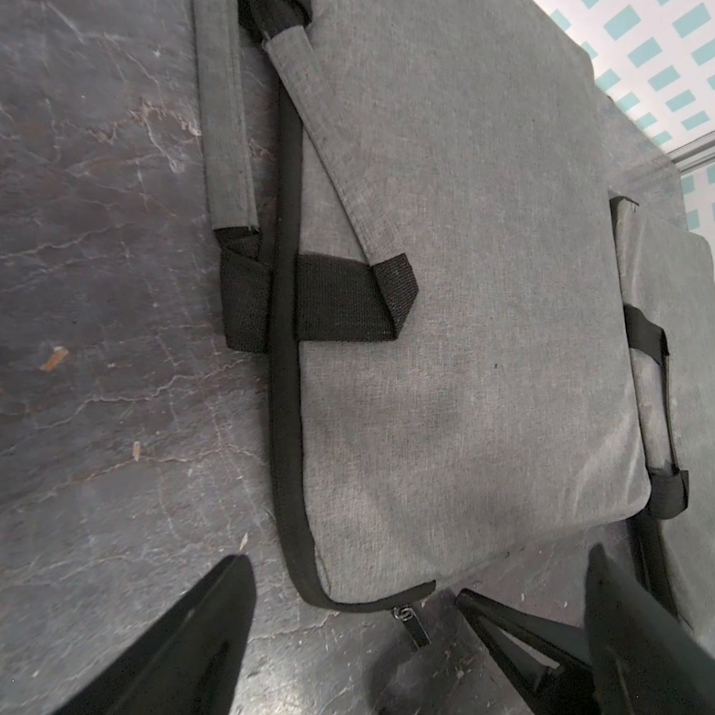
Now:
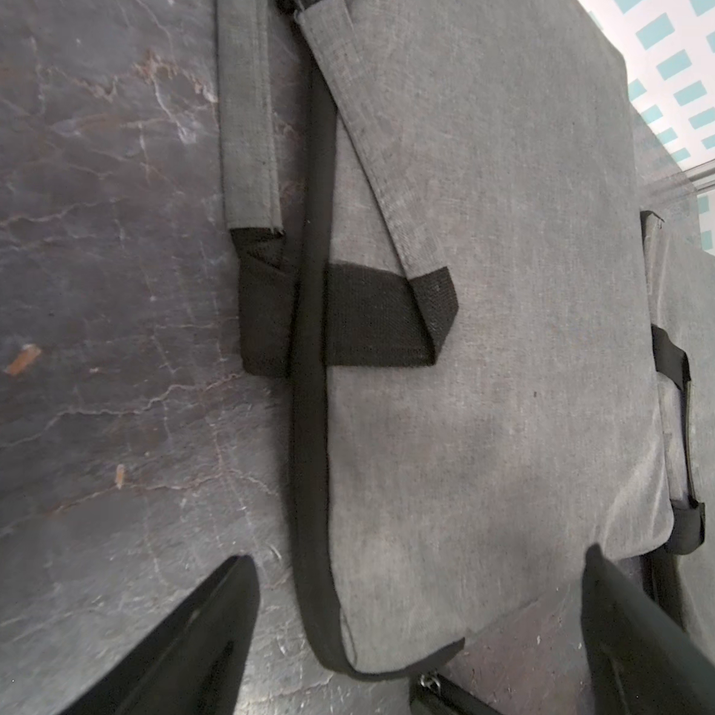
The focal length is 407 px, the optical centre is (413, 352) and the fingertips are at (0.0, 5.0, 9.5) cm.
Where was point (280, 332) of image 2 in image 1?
[258, 313]
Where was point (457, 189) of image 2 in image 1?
[414, 185]
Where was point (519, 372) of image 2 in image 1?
[479, 345]
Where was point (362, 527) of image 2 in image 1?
[332, 477]
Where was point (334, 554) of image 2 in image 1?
[308, 499]
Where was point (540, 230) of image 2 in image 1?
[500, 219]
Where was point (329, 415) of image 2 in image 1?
[301, 382]
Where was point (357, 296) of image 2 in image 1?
[324, 281]
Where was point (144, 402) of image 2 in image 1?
[153, 391]
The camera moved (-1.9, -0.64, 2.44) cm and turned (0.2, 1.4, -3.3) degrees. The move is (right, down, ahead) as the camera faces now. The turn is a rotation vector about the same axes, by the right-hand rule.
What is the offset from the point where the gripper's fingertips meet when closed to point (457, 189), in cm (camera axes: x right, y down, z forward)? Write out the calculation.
Match in image 1: (414, 185)
Lens distortion: small
Without the rotation = (414, 185) rotated by (-0.2, -1.4, 3.3) degrees = (414, 187)
Disparity in x = 414 - 457 = -43 px
Pixels from centre = 414 - 413 = 1 px
Depth = (focal length * move right - pixels from centre * move ahead) / disparity = (407 * (-1.9) - 1 * 2.44) / (-43) = (-773.3 - 2.44) / (-43) = -775.74 / (-43) = 18.0 cm
Right of the camera ~ 1.9 cm
Down from the camera ~ -6.8 cm
From the fingertips = (right, down, depth) - fingertips = (1.9, -6.8, 18.0) - (0.0, 5.0, 9.5) = (1.9, -11.8, 8.5) cm
Between the fingers? no
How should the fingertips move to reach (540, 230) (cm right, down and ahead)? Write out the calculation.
Match in image 1: (500, 219)
Lens distortion: small
Without the rotation = (500, 219) rotated by (-0.2, -1.4, 3.3) degrees = (497, 226)
Disparity in x = 497 - 540 = -43 px
Pixels from centre = 497 - 413 = 84 px
Depth = (focal length * move right - pixels from centre * move ahead) / disparity = (407 * (-1.9) - 84 * 2.44) / (-43) = (-773.3 - 204.96) / (-43) = -978.26 / (-43) = 22.8 cm
Right of the camera ~ 7.1 cm
Down from the camera ~ -6.4 cm
From the fingertips = (right, down, depth) - fingertips = (7.1, -6.4, 22.8) - (0.0, 5.0, 9.5) = (7.1, -11.4, 13.3) cm
Between the fingers? no
